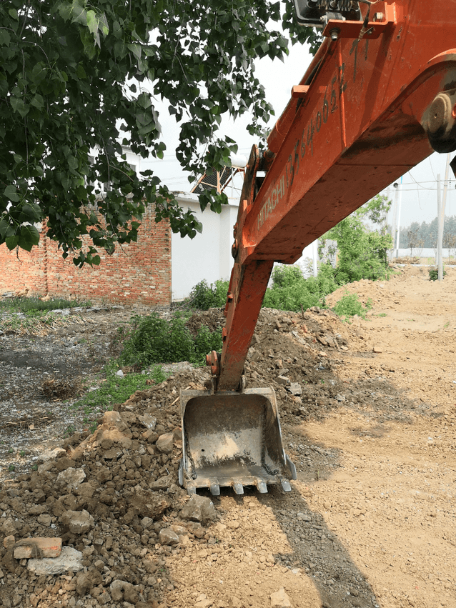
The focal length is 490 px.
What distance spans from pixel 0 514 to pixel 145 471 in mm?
1120

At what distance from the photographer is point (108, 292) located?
13.9 m

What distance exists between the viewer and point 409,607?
8.73 ft

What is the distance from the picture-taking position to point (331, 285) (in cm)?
1577

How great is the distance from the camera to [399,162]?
156 centimetres

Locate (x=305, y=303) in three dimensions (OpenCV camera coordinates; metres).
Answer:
(1.98, -0.01, 12.54)

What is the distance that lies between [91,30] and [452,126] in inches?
58.1

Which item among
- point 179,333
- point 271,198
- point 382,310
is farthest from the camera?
point 382,310

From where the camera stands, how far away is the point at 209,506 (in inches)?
132

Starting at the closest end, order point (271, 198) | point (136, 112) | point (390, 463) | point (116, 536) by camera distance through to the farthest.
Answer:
point (271, 198)
point (116, 536)
point (136, 112)
point (390, 463)

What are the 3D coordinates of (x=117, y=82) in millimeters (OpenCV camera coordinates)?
(-811, -1618, 3611)

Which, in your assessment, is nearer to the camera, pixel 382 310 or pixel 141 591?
pixel 141 591

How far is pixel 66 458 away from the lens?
382 centimetres

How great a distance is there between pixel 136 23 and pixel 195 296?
10.6 metres

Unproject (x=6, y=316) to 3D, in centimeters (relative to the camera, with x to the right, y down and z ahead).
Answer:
(-549, 31, 1189)

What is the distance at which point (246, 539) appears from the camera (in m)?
3.19

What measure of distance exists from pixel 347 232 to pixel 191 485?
15722 mm

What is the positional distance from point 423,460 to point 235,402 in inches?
79.2

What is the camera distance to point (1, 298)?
1533cm

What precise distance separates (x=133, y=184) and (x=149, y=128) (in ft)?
3.56

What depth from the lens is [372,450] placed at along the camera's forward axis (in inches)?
191

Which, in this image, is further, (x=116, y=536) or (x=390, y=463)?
(x=390, y=463)

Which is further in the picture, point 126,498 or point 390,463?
point 390,463
